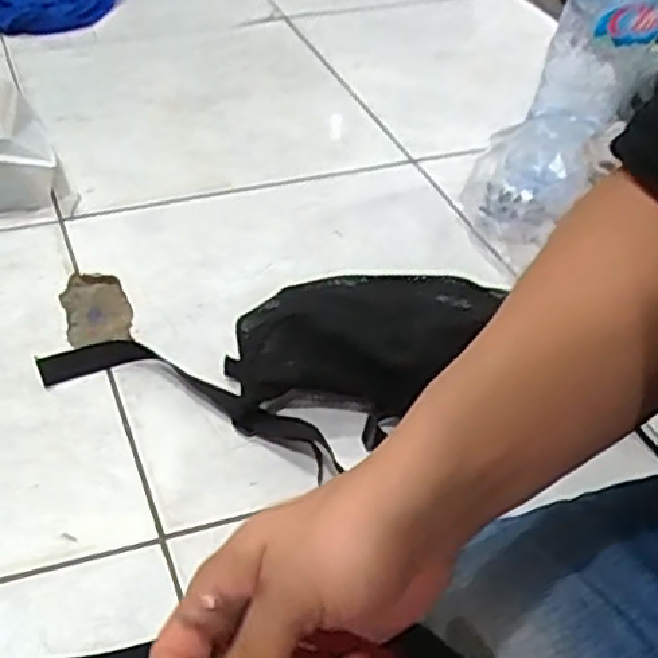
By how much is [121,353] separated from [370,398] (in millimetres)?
206

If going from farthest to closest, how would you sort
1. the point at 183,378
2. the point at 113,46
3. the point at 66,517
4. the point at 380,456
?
the point at 113,46
the point at 183,378
the point at 66,517
the point at 380,456

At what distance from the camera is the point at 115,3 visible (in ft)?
3.789

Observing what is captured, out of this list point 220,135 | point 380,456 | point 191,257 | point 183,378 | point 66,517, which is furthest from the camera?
point 220,135

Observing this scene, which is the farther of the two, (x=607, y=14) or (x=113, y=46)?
(x=113, y=46)

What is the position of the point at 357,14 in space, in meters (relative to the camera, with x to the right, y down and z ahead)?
(0.031, -0.440, 1.214)

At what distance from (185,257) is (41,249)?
142 millimetres

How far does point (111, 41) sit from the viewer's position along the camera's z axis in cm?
107.8

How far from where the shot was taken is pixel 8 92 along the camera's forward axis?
30.81 inches

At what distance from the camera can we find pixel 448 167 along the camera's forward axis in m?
0.915

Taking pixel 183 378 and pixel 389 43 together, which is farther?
pixel 389 43

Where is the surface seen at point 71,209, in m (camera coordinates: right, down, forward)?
(-0.261, -0.121, 0.794)

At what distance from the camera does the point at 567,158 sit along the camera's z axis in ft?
2.696

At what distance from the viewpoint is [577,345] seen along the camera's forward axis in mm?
357

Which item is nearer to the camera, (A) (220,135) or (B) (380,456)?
(B) (380,456)

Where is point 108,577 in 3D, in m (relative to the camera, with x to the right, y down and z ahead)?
(-0.147, 0.167, 0.501)

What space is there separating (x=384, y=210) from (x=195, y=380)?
0.311m

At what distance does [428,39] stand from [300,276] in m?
0.576

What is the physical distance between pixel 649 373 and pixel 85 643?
13.77 inches

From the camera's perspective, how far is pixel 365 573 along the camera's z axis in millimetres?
280

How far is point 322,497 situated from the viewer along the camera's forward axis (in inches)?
11.80

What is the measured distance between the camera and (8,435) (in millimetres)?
566

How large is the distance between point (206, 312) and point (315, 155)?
289 millimetres
